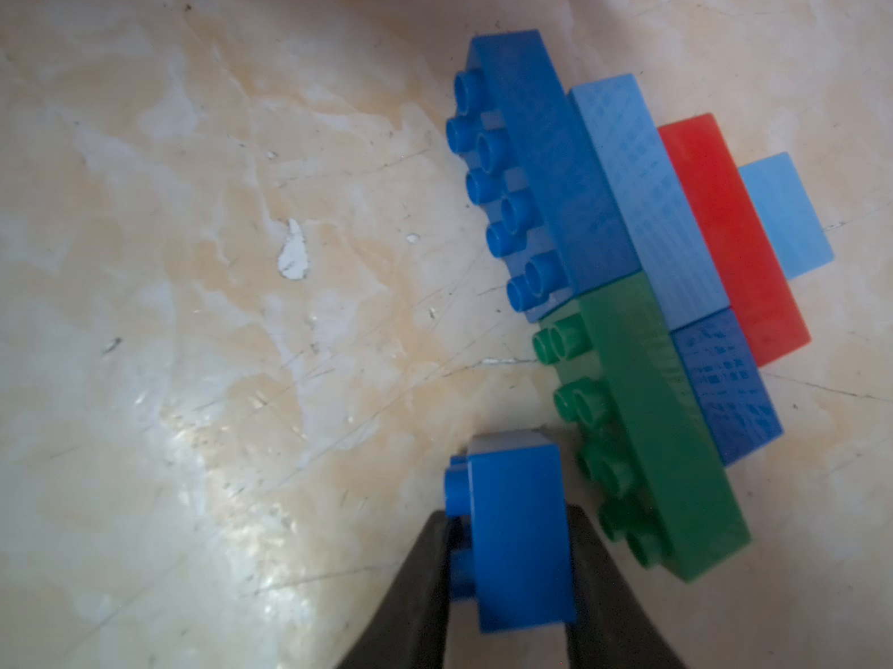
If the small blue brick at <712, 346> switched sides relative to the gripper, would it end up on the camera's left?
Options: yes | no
yes
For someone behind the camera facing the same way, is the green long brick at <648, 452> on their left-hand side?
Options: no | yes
no
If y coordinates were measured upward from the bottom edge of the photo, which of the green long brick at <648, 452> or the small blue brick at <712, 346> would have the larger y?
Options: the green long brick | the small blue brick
the small blue brick
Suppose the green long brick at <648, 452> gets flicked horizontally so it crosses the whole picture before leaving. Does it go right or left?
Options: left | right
left
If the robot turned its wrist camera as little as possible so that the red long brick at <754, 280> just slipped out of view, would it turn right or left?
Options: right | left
left
